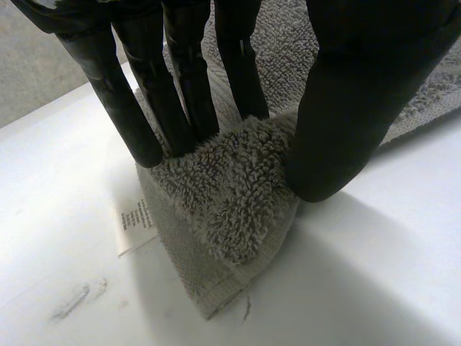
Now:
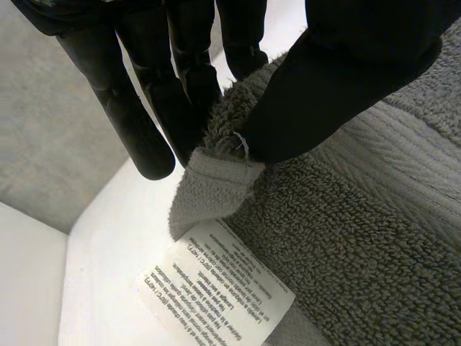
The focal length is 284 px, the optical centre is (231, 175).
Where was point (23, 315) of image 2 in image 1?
out of view
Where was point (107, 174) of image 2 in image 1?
[0, 120]
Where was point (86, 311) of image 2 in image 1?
out of view
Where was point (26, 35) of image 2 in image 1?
out of view
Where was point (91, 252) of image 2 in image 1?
out of view
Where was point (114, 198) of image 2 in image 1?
out of view
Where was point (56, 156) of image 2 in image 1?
out of view
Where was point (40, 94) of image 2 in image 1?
out of view
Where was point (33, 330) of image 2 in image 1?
out of view
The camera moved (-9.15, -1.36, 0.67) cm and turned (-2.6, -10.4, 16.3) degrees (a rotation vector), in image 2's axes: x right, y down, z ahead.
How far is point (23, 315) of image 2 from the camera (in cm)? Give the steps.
Same point in image 1: out of view, so can't triangulate
Depth ≈ 35.6 cm
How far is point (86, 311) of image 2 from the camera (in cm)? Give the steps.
Same point in image 1: out of view, so can't triangulate
Depth ≈ 35.2 cm
